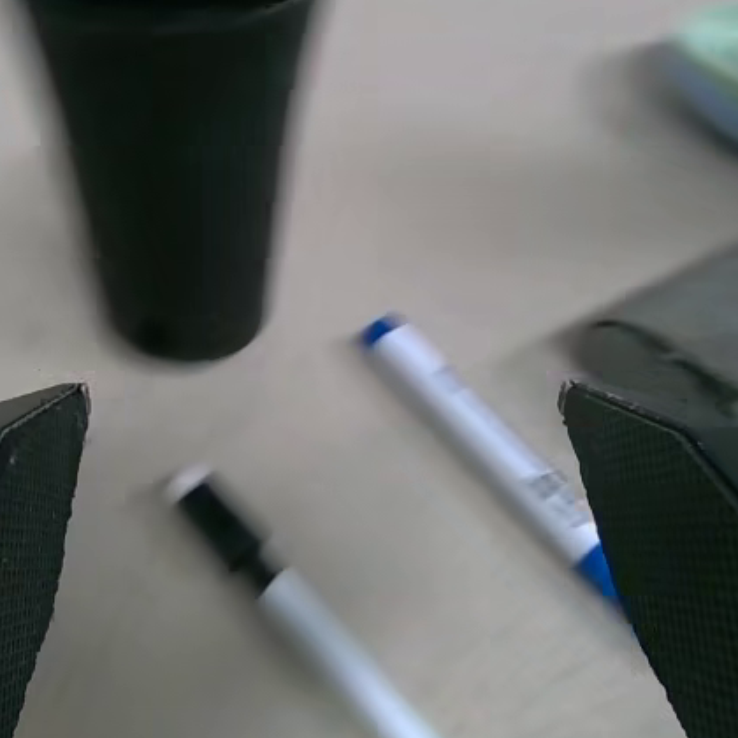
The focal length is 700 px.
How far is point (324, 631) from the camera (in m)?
0.159
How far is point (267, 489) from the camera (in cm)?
18.7
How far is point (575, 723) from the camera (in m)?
0.151
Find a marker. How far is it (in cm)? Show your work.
Position in the image: (290, 605)
Edges: (290, 640), (328, 608)
Apparent span = sqrt((328 - 290)^2 + (640 - 608)^2) = 50 px
Physical span: about 1.1 cm
Distance = focal length * physical span / apparent span = 700 * 1.1 / 50 = 15.4 cm
